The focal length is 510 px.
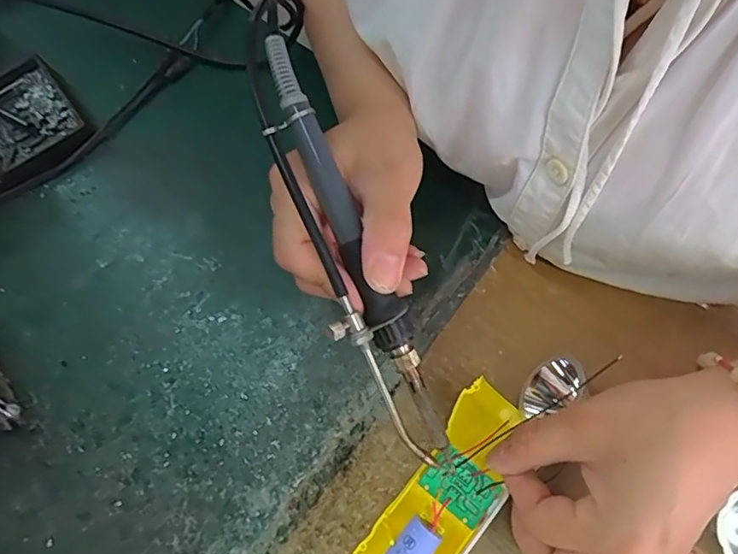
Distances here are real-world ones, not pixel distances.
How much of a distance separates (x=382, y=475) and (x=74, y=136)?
284 millimetres

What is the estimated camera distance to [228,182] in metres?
0.360

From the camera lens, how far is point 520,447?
23.5cm

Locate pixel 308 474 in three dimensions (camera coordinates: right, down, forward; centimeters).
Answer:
(-3.3, 11.0, 29.0)

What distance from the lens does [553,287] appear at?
30.9 centimetres

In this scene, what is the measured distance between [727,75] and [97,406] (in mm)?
340

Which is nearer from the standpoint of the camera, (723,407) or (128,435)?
(723,407)

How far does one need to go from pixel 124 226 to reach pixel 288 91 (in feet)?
0.556

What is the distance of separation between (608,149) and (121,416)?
291 mm

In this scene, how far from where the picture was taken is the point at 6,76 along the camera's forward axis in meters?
0.340

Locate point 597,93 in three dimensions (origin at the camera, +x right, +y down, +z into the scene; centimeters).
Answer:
(9.1, -7.3, 19.9)

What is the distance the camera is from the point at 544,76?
0.214m

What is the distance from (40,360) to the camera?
309 mm

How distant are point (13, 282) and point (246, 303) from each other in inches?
5.45

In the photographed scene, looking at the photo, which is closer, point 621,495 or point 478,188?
point 621,495

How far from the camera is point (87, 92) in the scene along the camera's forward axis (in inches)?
14.50

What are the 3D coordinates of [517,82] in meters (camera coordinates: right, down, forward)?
(0.065, -0.085, 0.220)

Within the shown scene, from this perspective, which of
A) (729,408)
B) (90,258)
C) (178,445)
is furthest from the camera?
(90,258)

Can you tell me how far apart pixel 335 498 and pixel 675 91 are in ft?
0.818

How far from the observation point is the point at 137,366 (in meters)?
0.311

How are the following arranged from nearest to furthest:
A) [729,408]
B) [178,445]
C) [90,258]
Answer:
1. [729,408]
2. [178,445]
3. [90,258]

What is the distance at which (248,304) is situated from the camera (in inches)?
12.71
